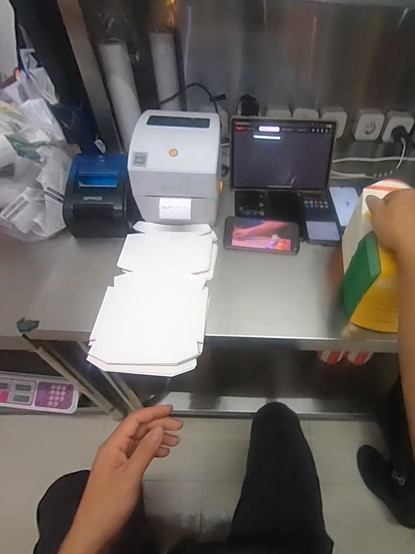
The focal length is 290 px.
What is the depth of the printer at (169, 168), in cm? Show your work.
Opposite edges: (174, 110), (174, 224)
Physical size ≈ 24.5 cm
Size in the image = 224 - 110 = 114 px
Distance = focal length × physical size / size in the image = 290 × 24.5 / 114 = 62.3 cm
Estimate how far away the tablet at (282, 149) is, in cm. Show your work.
Opposite edges: (229, 154), (332, 153)
Physical size ≈ 25.3 cm
Size in the image = √((332 - 229)² + (154 - 153)²) = 103 px
Distance = focal length × physical size / size in the image = 290 × 25.3 / 103 = 71.2 cm
